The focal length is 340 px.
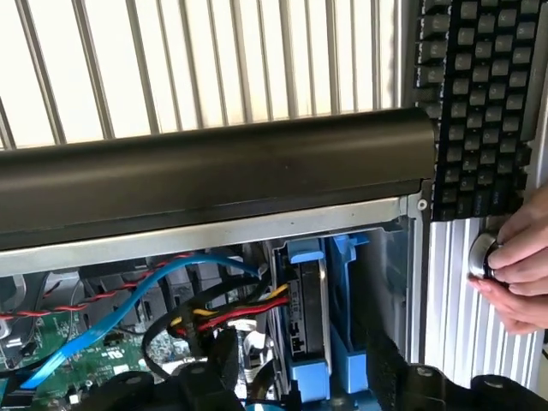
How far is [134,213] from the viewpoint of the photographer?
0.448ft

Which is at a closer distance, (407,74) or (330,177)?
(330,177)

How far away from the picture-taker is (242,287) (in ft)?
0.700

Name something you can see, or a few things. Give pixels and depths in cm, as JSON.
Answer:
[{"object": "blue bracket", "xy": [343, 291], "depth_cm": 20.6}, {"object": "keyboard", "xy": [479, 103], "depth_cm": 29.1}, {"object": "black case wall", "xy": [214, 172], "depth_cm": 13.7}, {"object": "disk", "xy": [310, 308], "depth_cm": 18.3}]

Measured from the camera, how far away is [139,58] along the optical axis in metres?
0.276

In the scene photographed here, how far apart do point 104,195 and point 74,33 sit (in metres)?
0.208

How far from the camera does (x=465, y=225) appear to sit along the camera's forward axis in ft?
1.188

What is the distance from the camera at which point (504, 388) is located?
8.5cm

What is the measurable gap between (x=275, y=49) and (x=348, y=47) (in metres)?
0.065

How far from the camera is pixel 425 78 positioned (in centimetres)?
28.1

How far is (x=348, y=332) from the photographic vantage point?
0.211 m

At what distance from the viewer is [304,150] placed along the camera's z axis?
14.1 cm

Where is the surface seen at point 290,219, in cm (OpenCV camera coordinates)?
(0.8, 0.4, 14.8)

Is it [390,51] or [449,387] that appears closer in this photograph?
[449,387]

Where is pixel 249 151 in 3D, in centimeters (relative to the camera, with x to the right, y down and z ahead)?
(-1.0, -2.4, 13.8)

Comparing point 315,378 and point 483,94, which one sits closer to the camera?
point 315,378

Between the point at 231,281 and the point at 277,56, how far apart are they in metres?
0.196

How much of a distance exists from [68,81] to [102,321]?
8.01 inches
